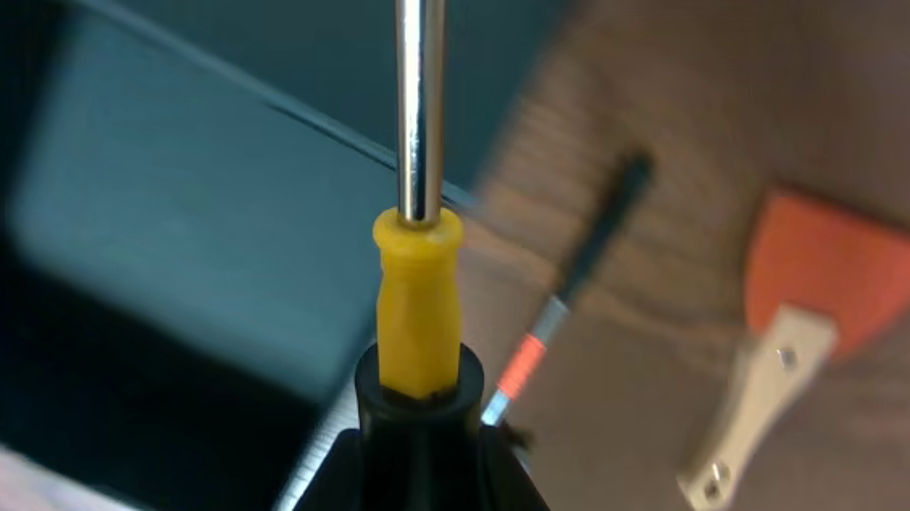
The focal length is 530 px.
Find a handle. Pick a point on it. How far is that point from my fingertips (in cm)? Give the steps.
Where the fingertips would meet: pixel (412, 470), depth ≈ 9.5 cm
Handle: pixel (775, 376), depth ≈ 28.1 cm
Ahead = object depth − fingertip depth = 28.1 − 9.5 = 18.6 cm
Right of the fingertips ≈ 19.7 cm
Down from the fingertips ≈ 1.8 cm
Distance = √(ahead² + right² + down²) = √(18.6² + 19.7² + 1.8²) = 27.2 cm
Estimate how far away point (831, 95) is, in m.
0.261
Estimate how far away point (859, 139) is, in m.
0.267
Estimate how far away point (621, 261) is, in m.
0.282
